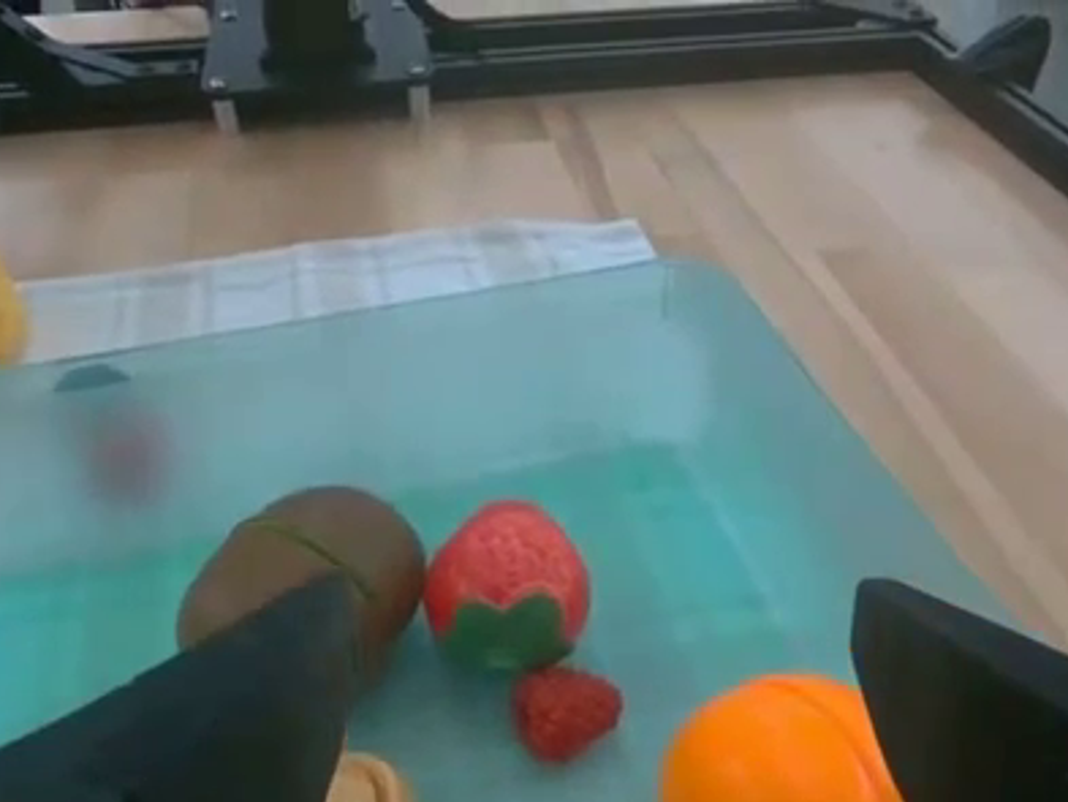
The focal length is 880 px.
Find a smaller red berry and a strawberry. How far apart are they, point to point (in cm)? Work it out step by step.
Smaller red berry: at (566, 710), depth: about 21.8 cm
Strawberry: at (506, 588), depth: about 21.4 cm
Difference in the image plane: about 3.4 cm
Depth difference = 21.8 - 21.4 = 0.4 cm
Straight-line distance = sqrt(difference in the image plane^2 + depth difference^2) = sqrt(3.4^2 + 0.4^2) = 3.4 cm
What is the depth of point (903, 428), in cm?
32.2
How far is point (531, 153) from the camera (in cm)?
46.8
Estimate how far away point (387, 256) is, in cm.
39.3
